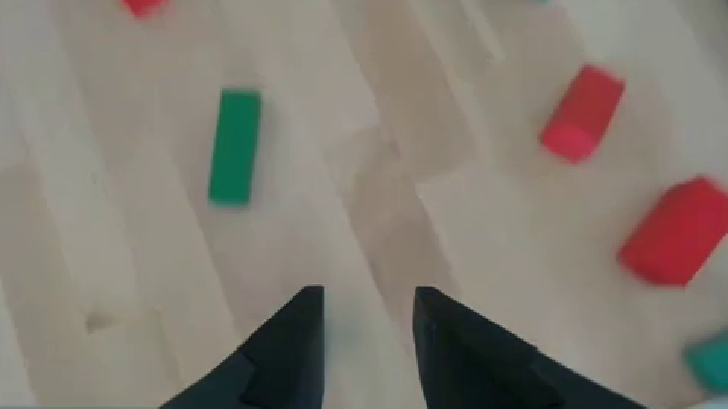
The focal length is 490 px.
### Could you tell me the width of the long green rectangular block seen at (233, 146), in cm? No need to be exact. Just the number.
3

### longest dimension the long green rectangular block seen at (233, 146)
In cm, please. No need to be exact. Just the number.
8

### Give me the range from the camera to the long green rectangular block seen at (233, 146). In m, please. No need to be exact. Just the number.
0.32

